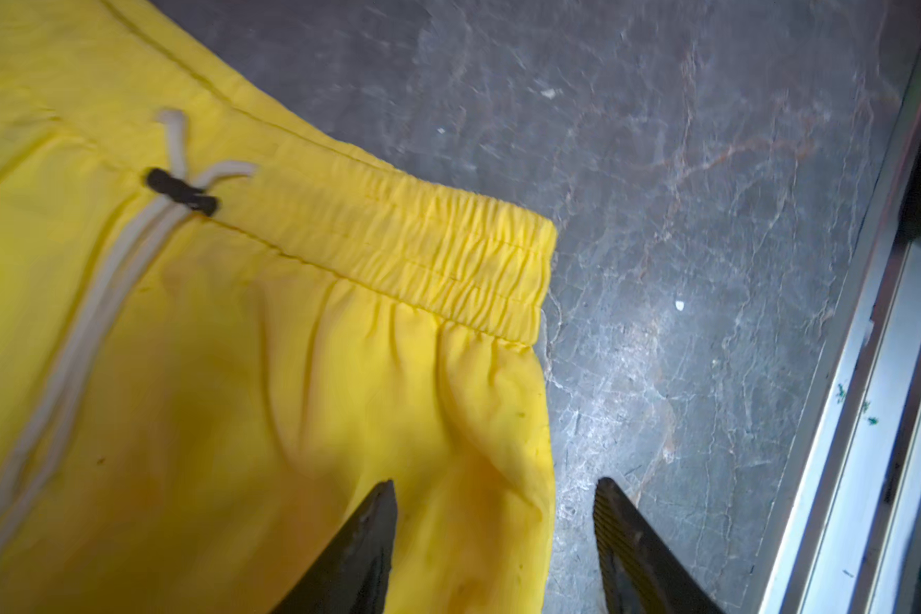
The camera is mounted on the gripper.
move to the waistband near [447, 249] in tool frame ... 18 millimeters to the left / 39 millimeters up / 77 millimeters forward
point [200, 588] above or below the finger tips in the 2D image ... below
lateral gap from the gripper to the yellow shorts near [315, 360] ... 67 millimeters to the left
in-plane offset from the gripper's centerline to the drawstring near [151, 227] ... 137 millimeters to the left / 48 millimeters up
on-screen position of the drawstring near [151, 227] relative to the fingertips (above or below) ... above
